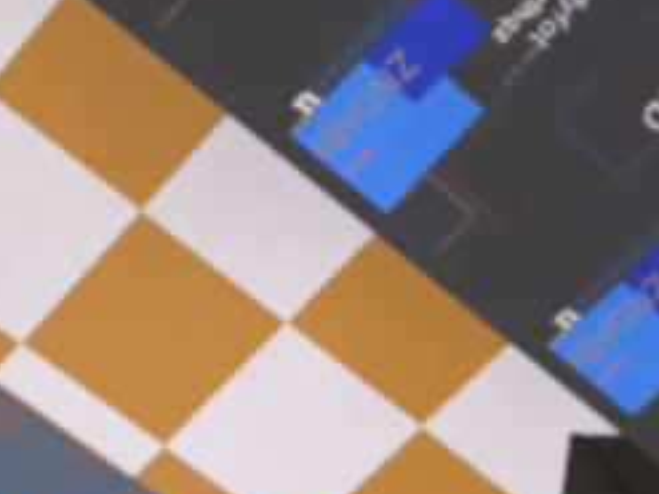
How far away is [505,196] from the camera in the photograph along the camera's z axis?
0.227 meters

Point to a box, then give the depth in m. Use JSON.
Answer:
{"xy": [614, 20], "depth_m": 0.215}

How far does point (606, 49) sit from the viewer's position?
0.714 ft

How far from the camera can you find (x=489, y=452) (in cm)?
29.4

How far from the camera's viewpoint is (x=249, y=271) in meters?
0.266
